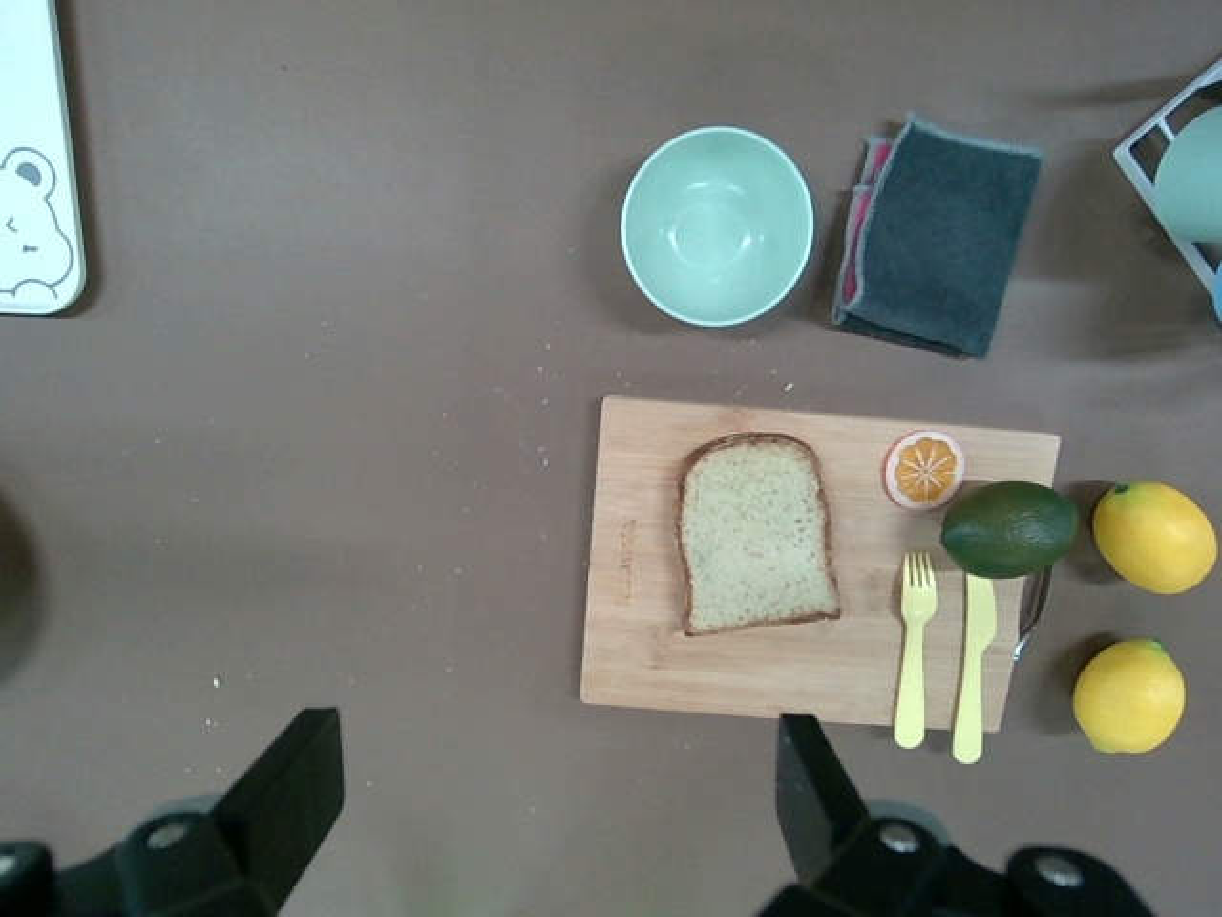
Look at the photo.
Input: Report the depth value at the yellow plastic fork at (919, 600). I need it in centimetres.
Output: Roughly 53.8 cm.
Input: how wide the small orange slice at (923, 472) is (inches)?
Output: Roughly 2.2 in.
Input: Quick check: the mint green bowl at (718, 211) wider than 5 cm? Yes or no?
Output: Yes.
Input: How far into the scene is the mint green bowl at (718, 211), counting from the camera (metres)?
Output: Roughly 0.493 m.
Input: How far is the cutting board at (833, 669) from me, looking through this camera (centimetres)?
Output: Roughly 56.4 cm.
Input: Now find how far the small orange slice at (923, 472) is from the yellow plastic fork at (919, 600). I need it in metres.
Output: Roughly 0.095 m.
